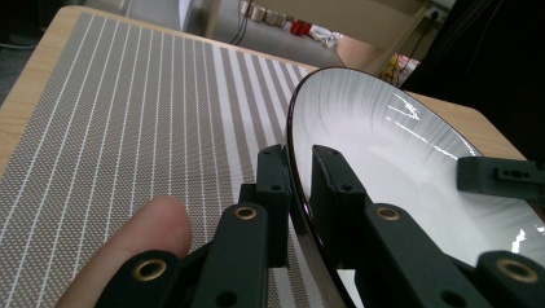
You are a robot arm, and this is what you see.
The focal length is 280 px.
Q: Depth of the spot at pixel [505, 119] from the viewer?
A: 1160 millimetres
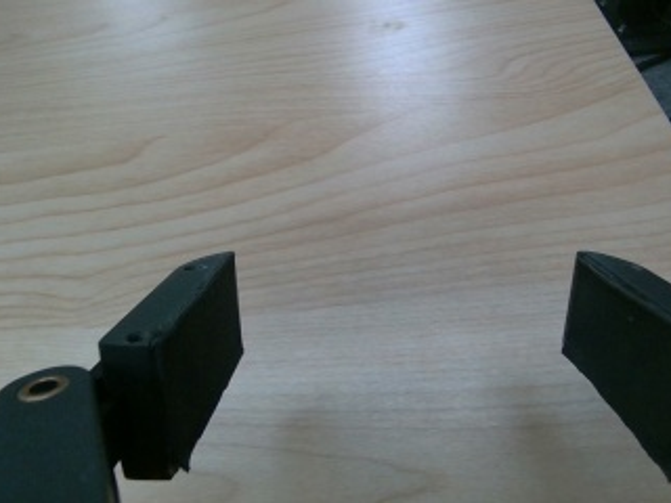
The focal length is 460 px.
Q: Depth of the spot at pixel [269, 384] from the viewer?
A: 128 millimetres
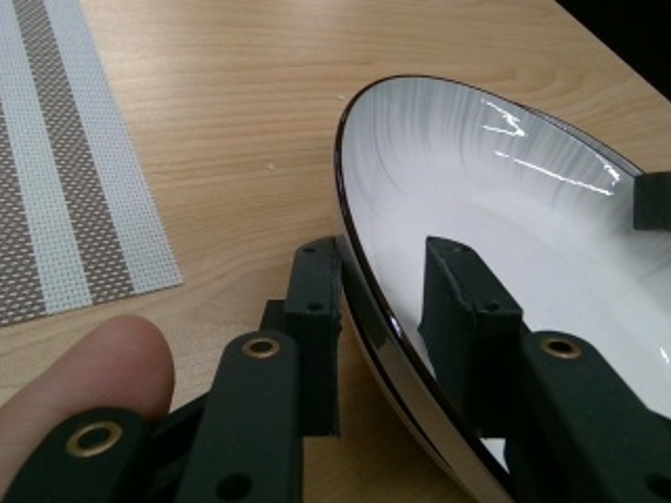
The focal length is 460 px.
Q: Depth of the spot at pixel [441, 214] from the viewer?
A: 176 millimetres
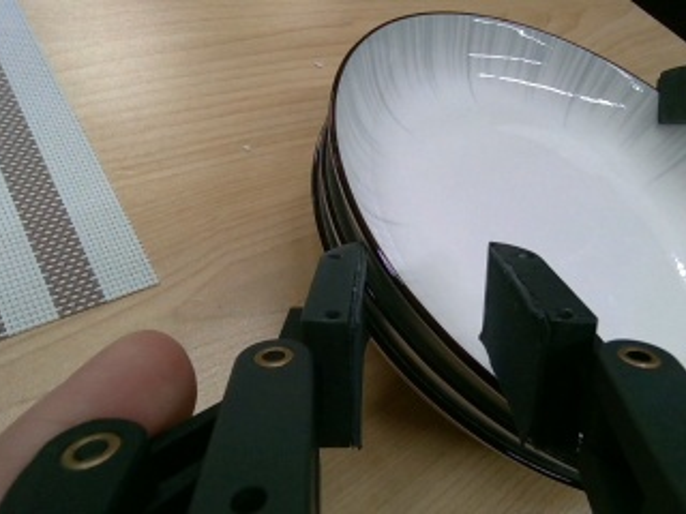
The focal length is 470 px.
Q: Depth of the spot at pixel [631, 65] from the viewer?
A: 332 millimetres
